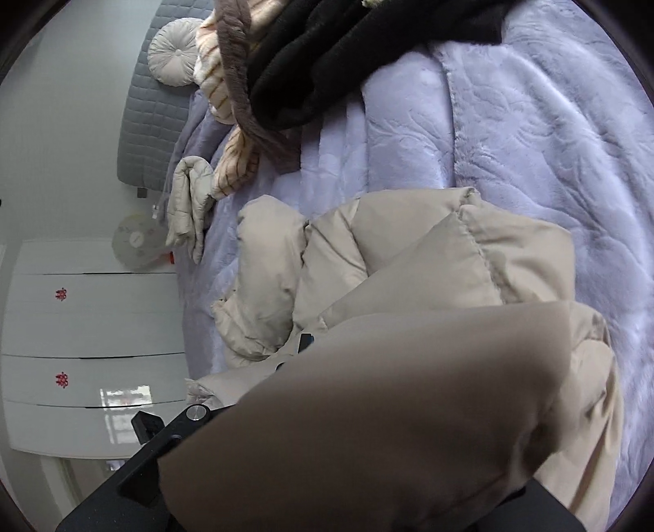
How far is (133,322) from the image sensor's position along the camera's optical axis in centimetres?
163.8

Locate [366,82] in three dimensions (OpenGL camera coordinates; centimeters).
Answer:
(3.5, 15.7, -15.6)

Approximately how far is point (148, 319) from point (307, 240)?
2.141 m

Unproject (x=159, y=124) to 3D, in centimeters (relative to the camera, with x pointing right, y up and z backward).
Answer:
(-92.8, 87.6, -100.9)

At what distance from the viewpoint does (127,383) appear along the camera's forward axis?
140.1 cm

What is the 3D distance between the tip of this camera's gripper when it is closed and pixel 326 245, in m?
0.064

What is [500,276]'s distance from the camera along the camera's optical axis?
6.9 centimetres

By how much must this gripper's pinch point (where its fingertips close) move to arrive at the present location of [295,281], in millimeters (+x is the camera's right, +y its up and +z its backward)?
(-22, 34, -64)

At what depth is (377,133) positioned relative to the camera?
152mm

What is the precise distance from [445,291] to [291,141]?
236mm

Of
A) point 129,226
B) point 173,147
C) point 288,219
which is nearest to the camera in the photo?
point 288,219

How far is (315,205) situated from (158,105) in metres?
1.425

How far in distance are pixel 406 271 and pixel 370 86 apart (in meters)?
0.156

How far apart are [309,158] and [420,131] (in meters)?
0.136

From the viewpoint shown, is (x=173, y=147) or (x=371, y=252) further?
(x=173, y=147)

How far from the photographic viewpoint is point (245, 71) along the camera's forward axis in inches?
6.37

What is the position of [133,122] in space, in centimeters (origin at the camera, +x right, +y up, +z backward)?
(-108.8, 89.4, -92.5)

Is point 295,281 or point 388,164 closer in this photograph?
point 388,164

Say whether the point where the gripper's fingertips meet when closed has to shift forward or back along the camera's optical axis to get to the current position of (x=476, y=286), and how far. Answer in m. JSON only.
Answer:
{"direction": "back", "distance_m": 0.054}

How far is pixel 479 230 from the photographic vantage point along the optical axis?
7.9 centimetres

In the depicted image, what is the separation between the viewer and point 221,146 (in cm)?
62.4

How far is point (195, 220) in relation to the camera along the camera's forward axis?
25.58 inches

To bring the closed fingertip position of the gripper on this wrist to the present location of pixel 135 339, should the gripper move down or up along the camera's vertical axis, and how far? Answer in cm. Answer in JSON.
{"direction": "down", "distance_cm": 46.3}

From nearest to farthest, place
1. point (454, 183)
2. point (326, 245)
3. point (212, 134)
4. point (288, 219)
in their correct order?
point (454, 183) < point (326, 245) < point (288, 219) < point (212, 134)

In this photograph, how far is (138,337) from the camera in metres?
1.614

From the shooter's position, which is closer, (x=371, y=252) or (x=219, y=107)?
(x=371, y=252)

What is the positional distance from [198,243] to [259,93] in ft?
2.040
